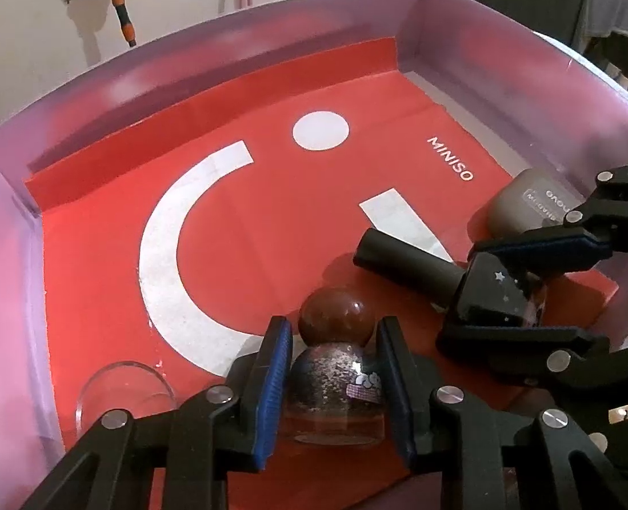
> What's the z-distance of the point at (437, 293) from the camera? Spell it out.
One hundred twenty-five millimetres.
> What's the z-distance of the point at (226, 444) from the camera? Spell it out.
Sixty-eight millimetres.
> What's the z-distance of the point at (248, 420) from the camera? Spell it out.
Seventy-four millimetres.
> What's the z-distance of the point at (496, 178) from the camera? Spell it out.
One hundred sixty-nine millimetres.
